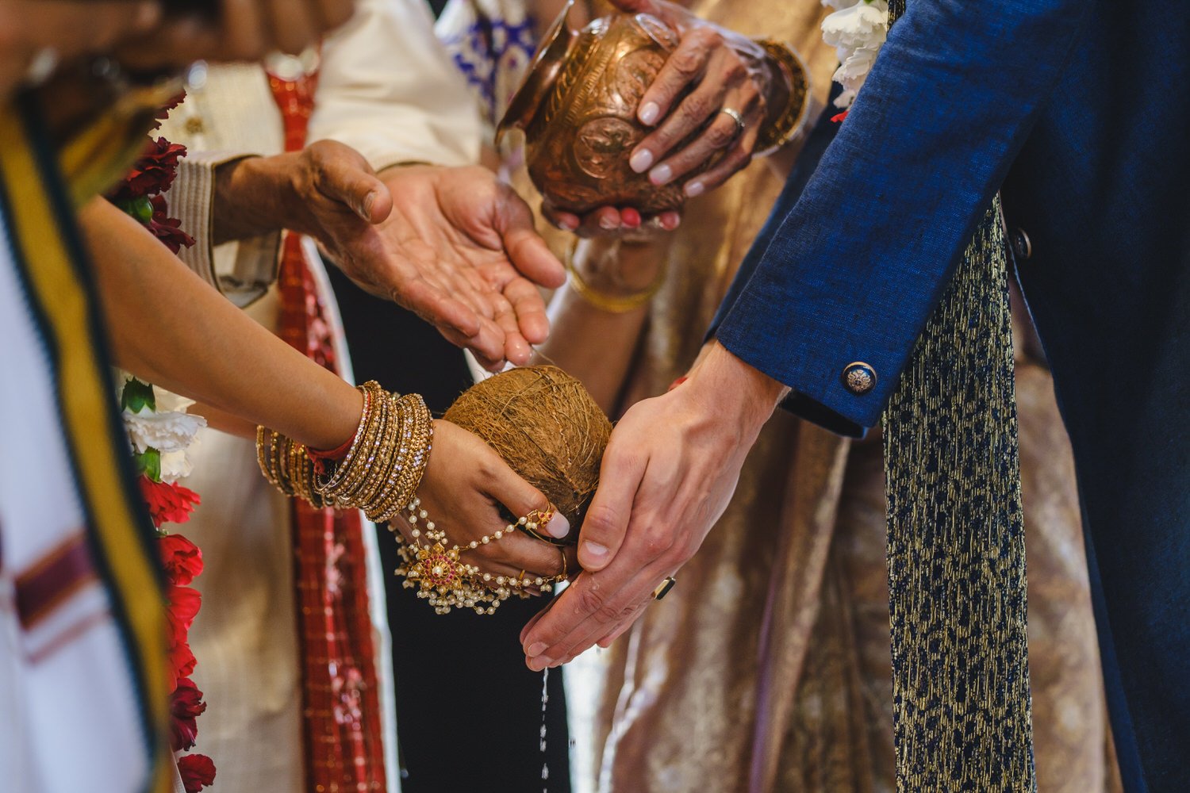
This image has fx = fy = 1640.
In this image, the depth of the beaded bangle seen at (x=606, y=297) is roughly 1218 mm.
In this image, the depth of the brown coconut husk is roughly 892 mm.
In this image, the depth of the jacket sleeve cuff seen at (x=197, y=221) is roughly 1018 mm.
